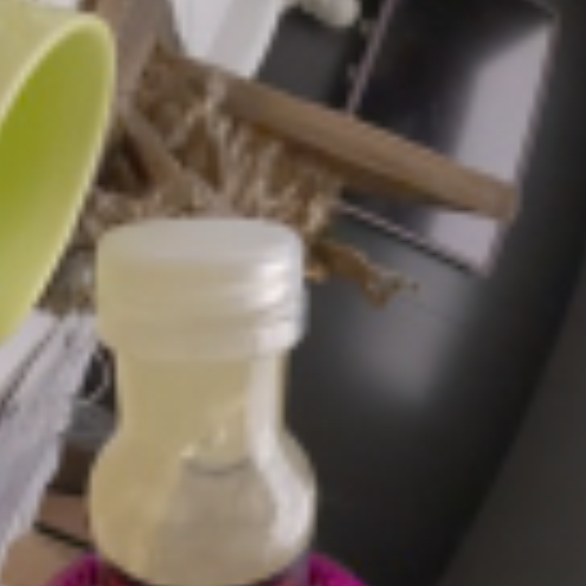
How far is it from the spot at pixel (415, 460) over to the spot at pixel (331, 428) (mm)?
About 488 mm.
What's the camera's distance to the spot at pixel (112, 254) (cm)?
About 8.6 cm.
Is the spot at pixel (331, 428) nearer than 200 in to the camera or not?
Yes.
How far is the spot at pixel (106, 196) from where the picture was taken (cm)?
About 38.1 cm.
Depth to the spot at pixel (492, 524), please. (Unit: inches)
About 102.7 in.
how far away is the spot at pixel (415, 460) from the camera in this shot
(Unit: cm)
About 268.9 cm.
